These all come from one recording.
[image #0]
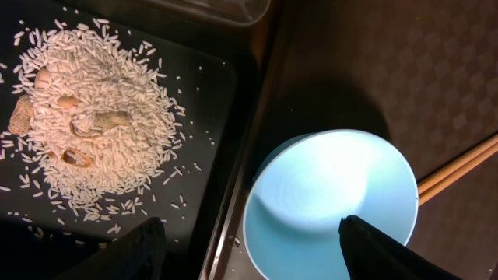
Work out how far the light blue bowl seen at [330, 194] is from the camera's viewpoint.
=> Somewhere near 20.9 cm.
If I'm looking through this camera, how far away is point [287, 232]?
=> Around 21.0 cm.
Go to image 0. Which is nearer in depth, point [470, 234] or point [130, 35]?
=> Should be point [130, 35].
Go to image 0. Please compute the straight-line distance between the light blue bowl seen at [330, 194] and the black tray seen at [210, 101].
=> Looks like 12.2 cm.
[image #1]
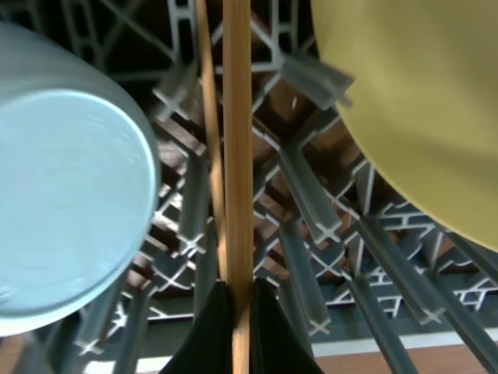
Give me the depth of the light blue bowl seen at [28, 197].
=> I'd estimate 10.3 cm.
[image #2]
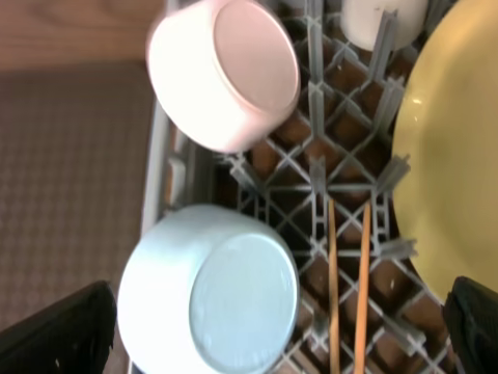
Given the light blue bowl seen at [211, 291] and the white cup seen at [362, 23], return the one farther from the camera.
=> The white cup.
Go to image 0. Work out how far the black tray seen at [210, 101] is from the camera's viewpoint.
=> That's 18.2 cm.
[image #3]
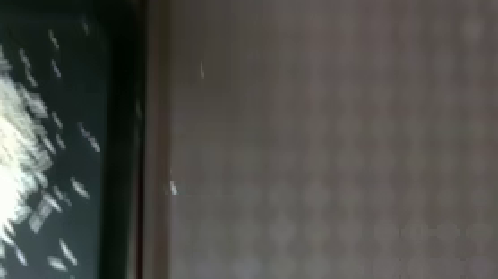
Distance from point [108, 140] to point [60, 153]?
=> About 2.4 cm, straight-line.
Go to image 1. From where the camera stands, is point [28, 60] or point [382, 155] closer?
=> Should be point [28, 60].
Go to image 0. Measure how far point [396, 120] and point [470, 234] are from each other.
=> Best guess: 14.8 cm.
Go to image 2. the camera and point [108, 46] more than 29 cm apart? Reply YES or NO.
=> YES
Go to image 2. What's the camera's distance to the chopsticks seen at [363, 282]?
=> Estimated at 25.1 cm.
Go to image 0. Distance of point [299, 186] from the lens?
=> The camera is 20.4 cm from point [299, 186].
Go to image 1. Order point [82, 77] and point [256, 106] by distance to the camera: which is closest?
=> Point [82, 77] is closer.
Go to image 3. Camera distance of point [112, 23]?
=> Around 26.8 cm.
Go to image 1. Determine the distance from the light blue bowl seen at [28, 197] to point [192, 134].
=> Just about 10.8 cm.
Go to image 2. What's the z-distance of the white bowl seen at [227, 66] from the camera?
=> The depth is 21.8 cm.
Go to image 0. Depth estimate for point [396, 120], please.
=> Approximately 20.6 cm.
